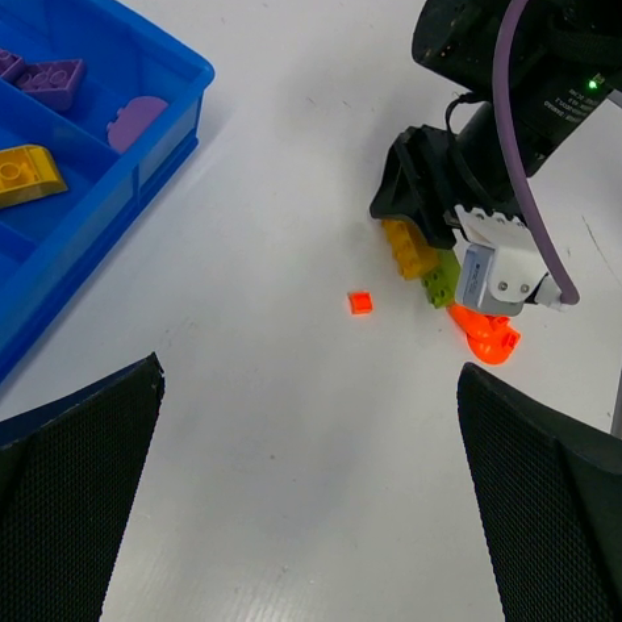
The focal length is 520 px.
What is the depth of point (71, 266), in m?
0.336
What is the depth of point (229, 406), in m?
0.372
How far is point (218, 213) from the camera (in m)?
0.421
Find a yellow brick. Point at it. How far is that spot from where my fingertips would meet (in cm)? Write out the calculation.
Where the fingertips would meet: at (306, 371), depth ~ 14.9 cm
Yellow brick: at (15, 175), depth ~ 35.9 cm
Forward = object depth - fingertip depth = 35.9 - 14.9 = 21.0 cm
Right of the fingertips ~ -21.4 cm
Down from the fingertips ~ -11.2 cm
Straight-line distance = sqrt(forward**2 + right**2 + down**2) = sqrt(21.0**2 + (-21.4)**2 + (-11.2)**2) = 32.0 cm
